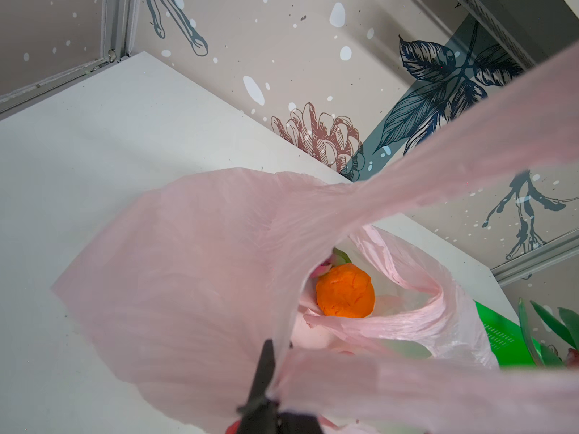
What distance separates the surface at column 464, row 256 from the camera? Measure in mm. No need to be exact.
779 millimetres
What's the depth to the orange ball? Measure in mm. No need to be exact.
264 millimetres
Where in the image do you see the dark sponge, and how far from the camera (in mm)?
I don't see the dark sponge anywhere in the frame.
